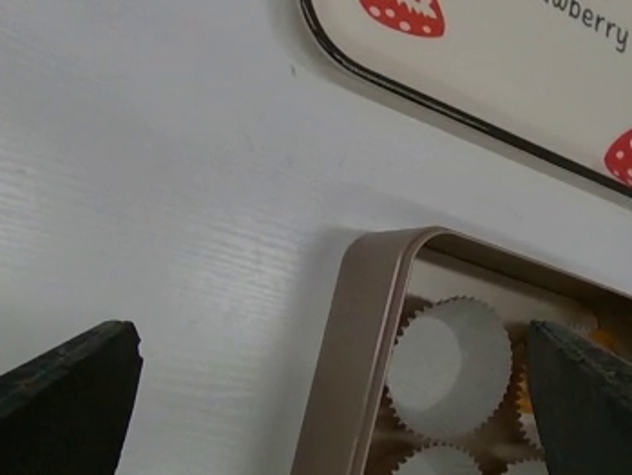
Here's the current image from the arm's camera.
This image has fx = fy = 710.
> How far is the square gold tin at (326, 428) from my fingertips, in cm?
Roughly 18cm
